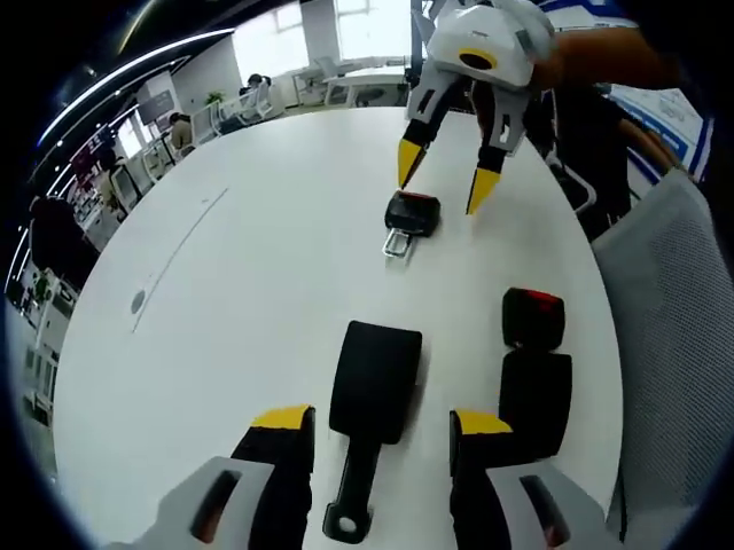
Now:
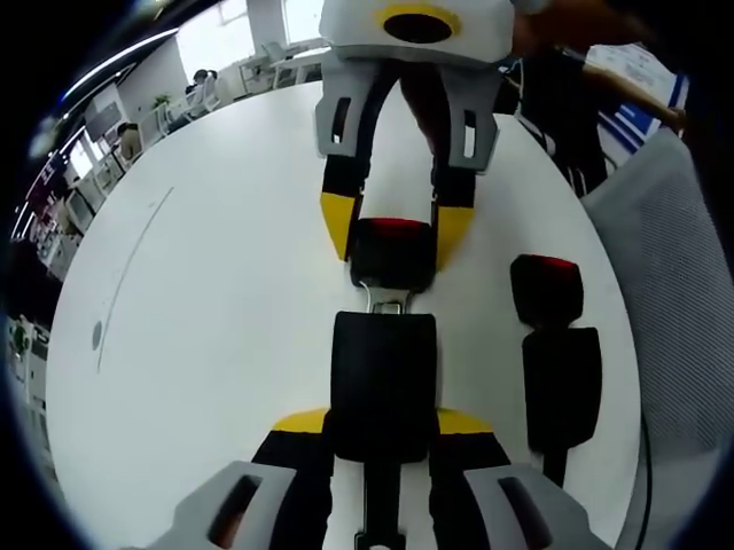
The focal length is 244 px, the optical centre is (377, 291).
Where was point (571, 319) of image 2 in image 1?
[551, 347]
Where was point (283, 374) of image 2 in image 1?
[304, 353]
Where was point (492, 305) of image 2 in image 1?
[485, 326]
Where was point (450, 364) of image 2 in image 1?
[439, 368]
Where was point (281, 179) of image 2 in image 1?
[327, 197]
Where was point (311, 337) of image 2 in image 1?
[332, 328]
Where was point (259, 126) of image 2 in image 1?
[311, 143]
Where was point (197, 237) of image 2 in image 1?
[248, 234]
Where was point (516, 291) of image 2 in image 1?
[506, 317]
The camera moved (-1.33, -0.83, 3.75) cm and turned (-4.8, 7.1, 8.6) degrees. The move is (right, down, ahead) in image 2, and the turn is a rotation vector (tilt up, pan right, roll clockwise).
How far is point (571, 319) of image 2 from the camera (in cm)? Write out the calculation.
Same point in image 1: (551, 347)
Lens distortion: too large to triangulate
Estimated depth: about 12.8 cm
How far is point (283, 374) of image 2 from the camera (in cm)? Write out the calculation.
Same point in image 1: (304, 353)
Lens distortion: too large to triangulate
Estimated depth: about 13.6 cm
